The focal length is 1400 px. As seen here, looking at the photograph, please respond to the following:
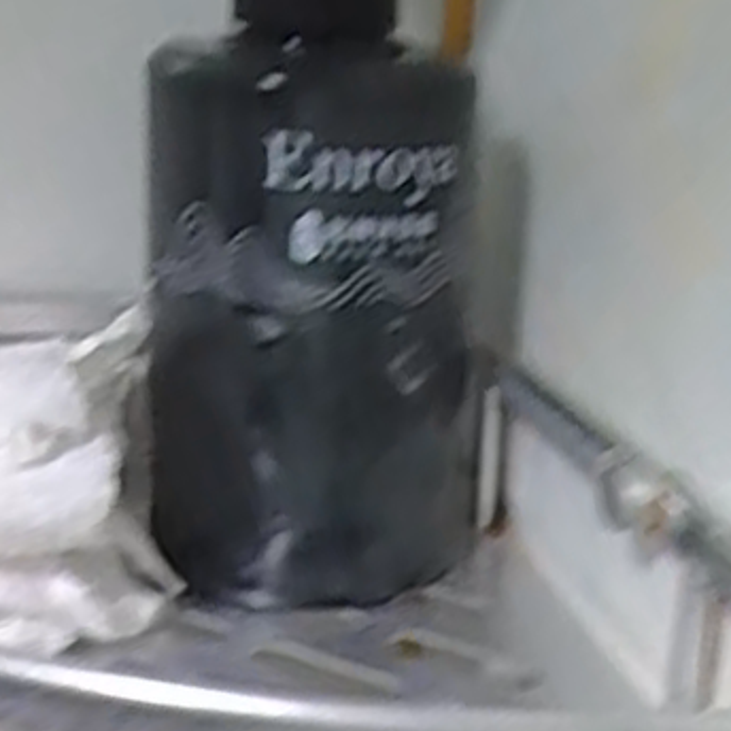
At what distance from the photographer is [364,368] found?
11.27 inches

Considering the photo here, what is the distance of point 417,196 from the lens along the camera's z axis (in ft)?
0.90

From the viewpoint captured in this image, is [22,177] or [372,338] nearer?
[372,338]

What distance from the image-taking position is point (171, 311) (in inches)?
11.32

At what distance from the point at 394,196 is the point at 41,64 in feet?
0.32

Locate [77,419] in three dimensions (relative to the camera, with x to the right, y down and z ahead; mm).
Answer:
(-55, 10, 268)

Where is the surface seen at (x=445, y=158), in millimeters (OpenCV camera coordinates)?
(16, -41, 278)

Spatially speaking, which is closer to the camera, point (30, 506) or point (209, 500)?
point (30, 506)

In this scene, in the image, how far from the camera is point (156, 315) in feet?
0.96

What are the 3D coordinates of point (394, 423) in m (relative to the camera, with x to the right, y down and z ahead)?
(0.006, 0.012, 0.293)

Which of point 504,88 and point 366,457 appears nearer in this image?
point 366,457

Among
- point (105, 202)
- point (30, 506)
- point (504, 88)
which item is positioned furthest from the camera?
point (105, 202)

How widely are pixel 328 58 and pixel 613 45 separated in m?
0.11

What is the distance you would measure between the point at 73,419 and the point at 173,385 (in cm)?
3.4

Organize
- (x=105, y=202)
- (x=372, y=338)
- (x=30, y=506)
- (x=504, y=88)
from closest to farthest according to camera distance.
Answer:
1. (x=30, y=506)
2. (x=372, y=338)
3. (x=504, y=88)
4. (x=105, y=202)

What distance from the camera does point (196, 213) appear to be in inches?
10.84

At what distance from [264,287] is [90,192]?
0.449 ft

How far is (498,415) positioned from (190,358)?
0.08 metres

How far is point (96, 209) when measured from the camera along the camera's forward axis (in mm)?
406

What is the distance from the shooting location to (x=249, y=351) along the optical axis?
0.938ft

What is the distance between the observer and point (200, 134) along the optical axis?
277 mm

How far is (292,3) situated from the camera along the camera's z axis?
0.28 metres

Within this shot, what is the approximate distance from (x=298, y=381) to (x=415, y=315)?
0.03 m
